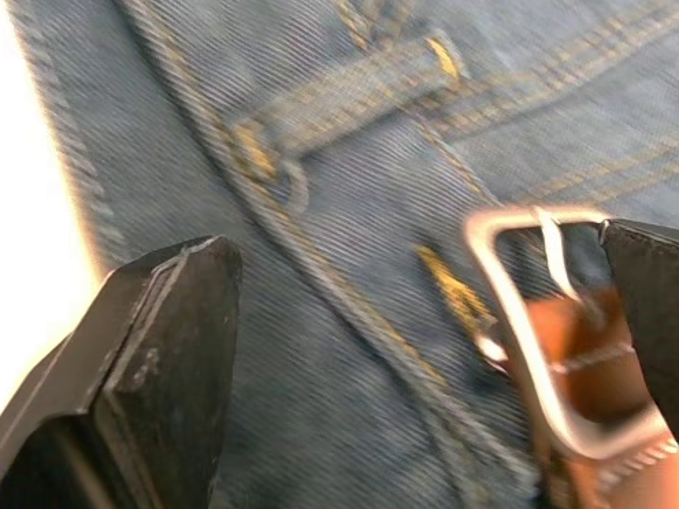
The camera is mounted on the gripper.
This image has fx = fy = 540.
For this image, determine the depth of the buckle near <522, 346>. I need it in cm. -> 9.7 centimetres
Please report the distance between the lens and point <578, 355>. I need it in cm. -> 9.8 centimetres
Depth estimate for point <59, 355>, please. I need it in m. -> 0.064 metres
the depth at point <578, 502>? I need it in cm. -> 8.9 centimetres
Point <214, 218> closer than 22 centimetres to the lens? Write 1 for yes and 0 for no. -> 1
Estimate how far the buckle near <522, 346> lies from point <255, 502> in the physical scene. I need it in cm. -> 5.4 centimetres
